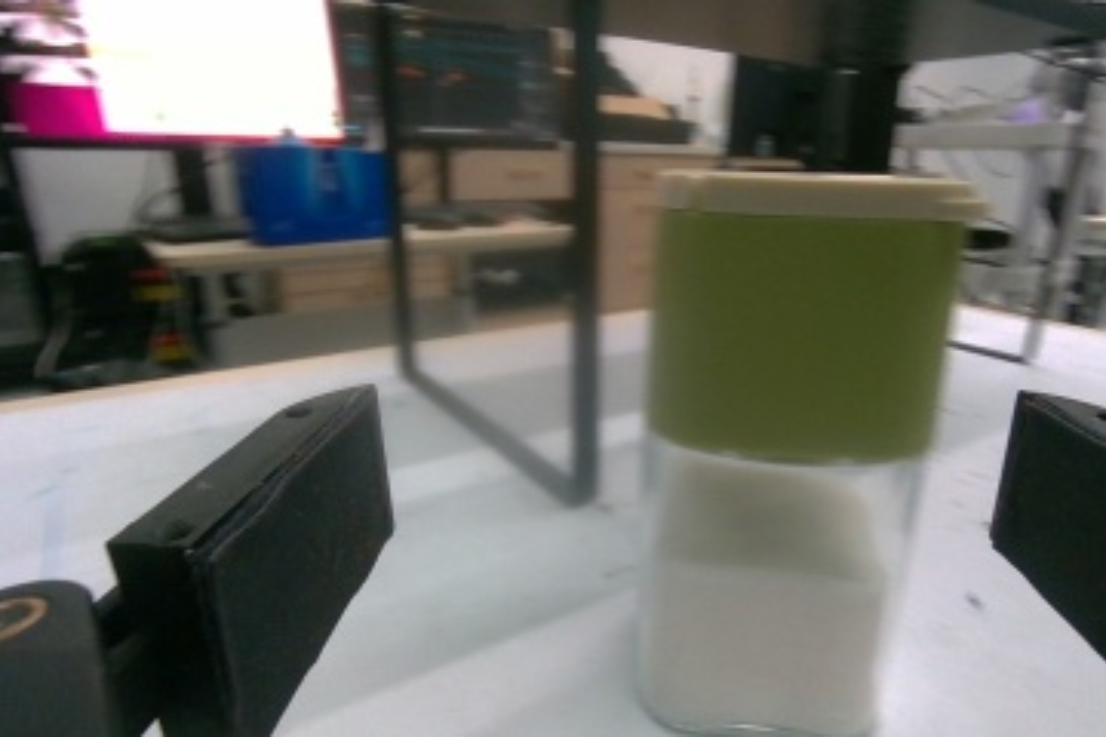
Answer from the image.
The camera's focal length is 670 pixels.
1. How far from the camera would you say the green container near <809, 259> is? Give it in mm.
Approximately 119 millimetres.
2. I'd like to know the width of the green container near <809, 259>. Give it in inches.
Approximately 2.2 inches.
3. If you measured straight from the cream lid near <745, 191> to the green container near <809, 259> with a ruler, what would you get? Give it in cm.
Approximately 1.7 centimetres.
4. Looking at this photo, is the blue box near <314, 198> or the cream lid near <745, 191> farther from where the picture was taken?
The blue box.
